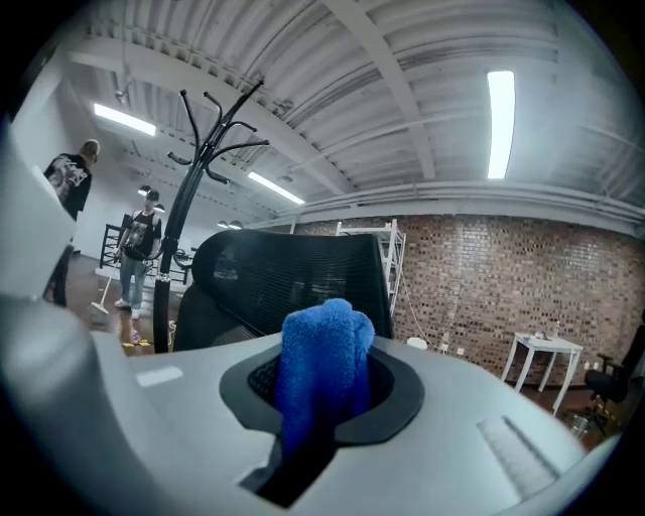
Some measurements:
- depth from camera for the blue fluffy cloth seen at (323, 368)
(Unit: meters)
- Roughly 0.08 m from the viewpoint.
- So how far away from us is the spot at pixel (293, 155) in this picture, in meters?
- Close to 2.06 m.
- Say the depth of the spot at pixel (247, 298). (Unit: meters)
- About 0.20 m from the camera.
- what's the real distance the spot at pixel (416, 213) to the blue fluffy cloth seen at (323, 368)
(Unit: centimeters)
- It comes to 291 cm.
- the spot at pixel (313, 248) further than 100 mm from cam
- Yes.
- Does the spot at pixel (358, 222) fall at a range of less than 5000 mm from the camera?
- Yes.
